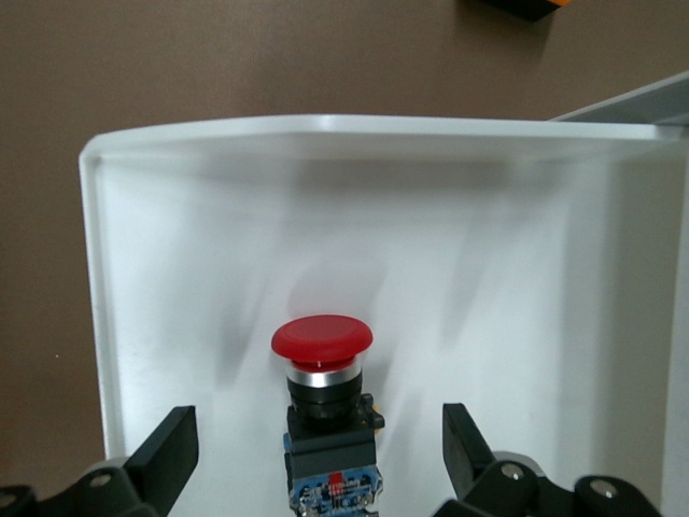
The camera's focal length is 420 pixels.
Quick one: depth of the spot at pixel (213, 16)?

0.286 m

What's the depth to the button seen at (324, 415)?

0.158 m

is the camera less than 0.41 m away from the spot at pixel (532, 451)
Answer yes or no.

Yes

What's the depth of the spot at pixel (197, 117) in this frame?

0.293 m

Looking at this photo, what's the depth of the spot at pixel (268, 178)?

0.167 m

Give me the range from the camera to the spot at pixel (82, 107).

0.277 m

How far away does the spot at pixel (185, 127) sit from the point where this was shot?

0.121 m

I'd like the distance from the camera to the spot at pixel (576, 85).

0.352 m

